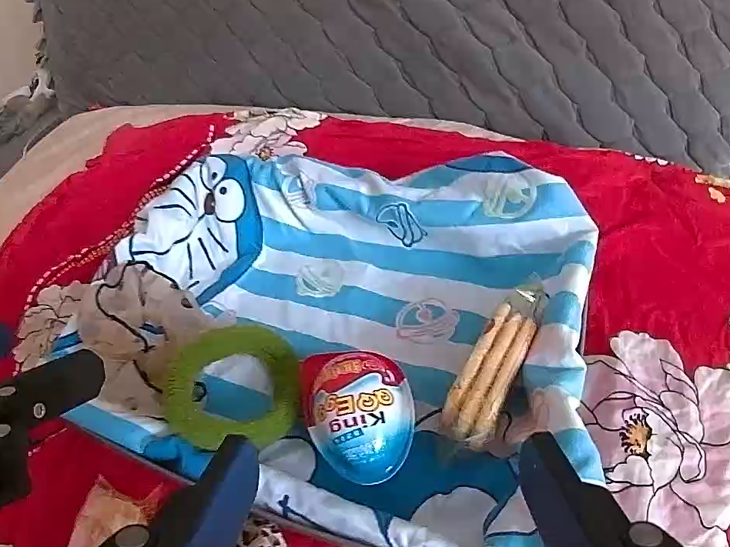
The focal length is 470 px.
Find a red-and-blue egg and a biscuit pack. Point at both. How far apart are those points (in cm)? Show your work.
Red-and-blue egg: at (363, 419), depth ≈ 20.8 cm
Biscuit pack: at (493, 369), depth ≈ 21.8 cm
Gap across the image ≈ 6.4 cm
Depth gap = 21.8 - 20.8 = 1.0 cm
Total distance = sqrt(gap across the image^2 + depth gap^2) = sqrt(6.4^2 + 1.0^2) = 6.5 cm
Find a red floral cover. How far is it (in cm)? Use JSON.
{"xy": [705, 473], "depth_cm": 20.7}
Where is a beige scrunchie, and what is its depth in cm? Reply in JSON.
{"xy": [128, 319], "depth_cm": 24.1}
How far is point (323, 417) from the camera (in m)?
0.215
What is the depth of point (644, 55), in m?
0.387
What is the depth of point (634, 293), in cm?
29.3
